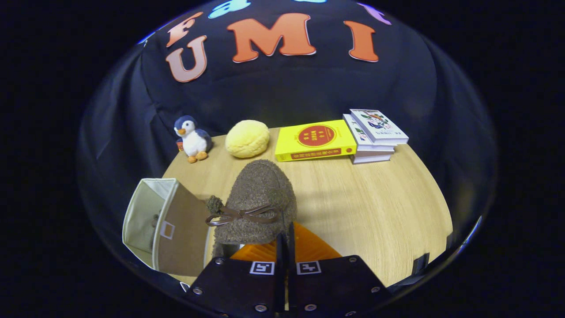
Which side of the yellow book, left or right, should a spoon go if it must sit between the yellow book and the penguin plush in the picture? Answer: left
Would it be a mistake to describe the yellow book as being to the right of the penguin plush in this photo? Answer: no
